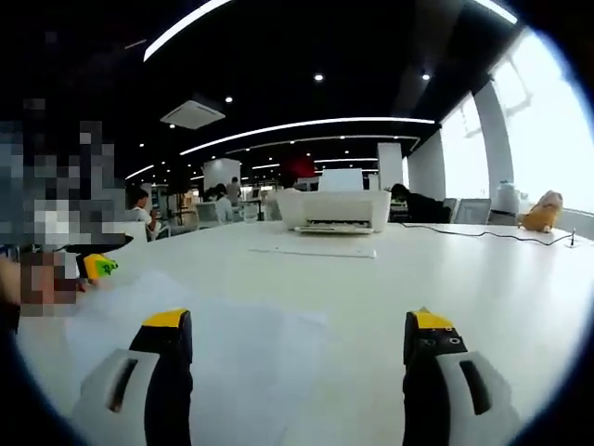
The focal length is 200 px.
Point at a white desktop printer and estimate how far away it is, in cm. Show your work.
Pixel: (341, 213)
Endpoints: (280, 211), (388, 212)
Size in pixels = √((388 - 280)² + (212 - 211)²) = 108 px
Physical size ≈ 40.3 cm
Depth = focal length × physical size / size in pixels = 200 × 40.3 / 108 = 74.6 cm
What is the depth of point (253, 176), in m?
5.470
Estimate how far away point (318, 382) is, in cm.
10.3
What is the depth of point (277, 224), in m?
0.982
